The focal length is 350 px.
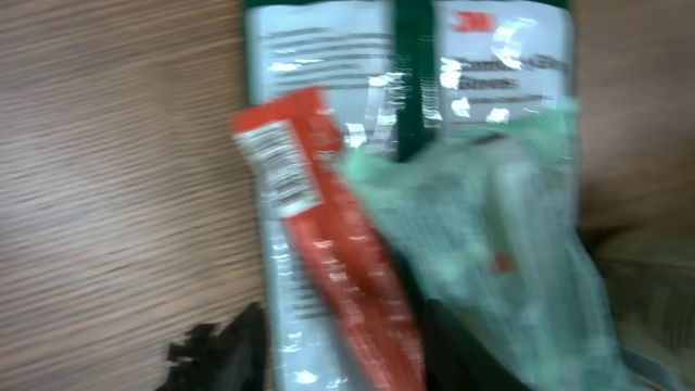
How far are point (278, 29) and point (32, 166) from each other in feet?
0.337

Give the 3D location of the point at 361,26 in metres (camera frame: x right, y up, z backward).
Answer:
(0.004, 0.060, -0.123)

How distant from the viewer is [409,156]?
0.126 m

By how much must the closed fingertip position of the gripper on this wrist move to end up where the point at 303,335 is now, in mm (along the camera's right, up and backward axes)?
(-15, -15, -29)

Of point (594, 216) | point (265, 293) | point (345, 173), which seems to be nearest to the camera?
point (345, 173)

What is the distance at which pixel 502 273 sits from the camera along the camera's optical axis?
0.382 feet

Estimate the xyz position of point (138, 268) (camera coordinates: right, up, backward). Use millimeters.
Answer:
(-79, -27, -132)

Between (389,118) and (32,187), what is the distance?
0.433 feet

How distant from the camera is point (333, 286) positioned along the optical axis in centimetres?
11.7

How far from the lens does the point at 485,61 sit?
0.424 ft

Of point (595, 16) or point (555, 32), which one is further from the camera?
point (595, 16)

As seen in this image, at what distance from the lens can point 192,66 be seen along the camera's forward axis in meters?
0.136

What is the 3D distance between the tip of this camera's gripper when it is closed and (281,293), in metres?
0.037

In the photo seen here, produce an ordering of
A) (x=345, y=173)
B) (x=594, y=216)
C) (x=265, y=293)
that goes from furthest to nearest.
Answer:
1. (x=594, y=216)
2. (x=265, y=293)
3. (x=345, y=173)

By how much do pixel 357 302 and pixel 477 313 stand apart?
3.9 cm

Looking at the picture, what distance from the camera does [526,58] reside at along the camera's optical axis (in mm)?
132

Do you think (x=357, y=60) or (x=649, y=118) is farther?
(x=649, y=118)

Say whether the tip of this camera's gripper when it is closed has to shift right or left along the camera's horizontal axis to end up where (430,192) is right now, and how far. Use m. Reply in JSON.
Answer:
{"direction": "right", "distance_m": 0.028}

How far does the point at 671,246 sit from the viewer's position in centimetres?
13.1

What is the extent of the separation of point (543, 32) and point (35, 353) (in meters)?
0.223

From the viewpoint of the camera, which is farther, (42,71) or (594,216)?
(594,216)

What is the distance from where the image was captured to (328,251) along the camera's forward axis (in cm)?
11.6

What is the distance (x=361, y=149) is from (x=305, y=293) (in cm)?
5.4

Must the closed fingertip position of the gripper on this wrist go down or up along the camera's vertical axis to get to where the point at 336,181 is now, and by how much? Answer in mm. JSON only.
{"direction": "up", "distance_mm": 38}

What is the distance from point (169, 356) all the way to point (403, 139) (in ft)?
0.394

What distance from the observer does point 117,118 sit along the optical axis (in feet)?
0.432

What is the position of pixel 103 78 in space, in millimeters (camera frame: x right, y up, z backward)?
(-92, 44, -131)
